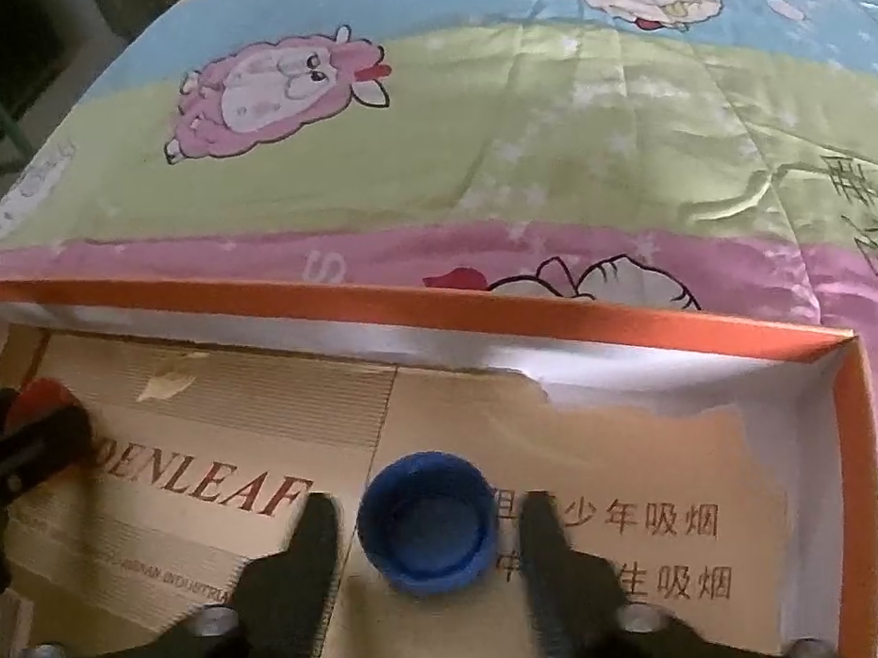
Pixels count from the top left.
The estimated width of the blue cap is 30 millimetres.
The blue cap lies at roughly 128 millimetres from the camera.
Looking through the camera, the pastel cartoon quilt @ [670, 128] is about 189 millimetres away.
